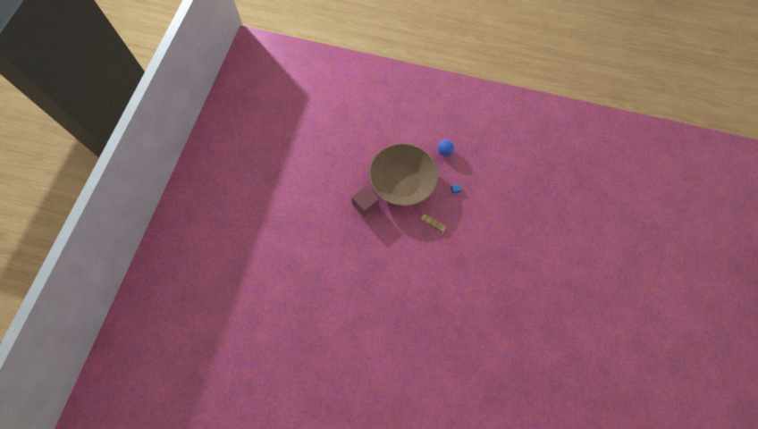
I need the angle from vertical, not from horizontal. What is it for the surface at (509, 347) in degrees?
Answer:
90
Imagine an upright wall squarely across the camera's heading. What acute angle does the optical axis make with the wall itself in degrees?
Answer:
21
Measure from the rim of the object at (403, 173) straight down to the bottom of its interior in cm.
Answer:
3.9
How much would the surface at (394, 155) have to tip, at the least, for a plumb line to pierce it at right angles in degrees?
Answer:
44
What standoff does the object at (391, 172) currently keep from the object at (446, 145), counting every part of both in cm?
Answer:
4.0
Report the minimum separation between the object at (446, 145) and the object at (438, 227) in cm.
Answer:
15.8
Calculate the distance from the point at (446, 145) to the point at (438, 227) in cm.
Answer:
20.2
